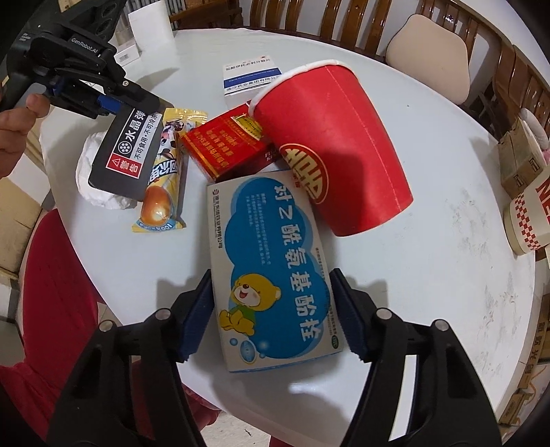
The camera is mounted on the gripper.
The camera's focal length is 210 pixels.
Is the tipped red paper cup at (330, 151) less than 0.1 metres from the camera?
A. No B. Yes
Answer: B
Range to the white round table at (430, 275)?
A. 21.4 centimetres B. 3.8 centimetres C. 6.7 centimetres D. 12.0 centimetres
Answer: D
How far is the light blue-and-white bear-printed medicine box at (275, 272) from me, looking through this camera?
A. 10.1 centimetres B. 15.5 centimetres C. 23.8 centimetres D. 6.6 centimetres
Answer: A
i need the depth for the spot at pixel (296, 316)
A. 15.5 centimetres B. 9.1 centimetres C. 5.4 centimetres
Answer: B
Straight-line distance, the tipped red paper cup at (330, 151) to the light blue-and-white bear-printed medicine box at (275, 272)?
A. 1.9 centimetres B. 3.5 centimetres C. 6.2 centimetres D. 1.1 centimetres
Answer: C
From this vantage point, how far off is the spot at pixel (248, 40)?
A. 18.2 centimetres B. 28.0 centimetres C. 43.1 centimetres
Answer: B
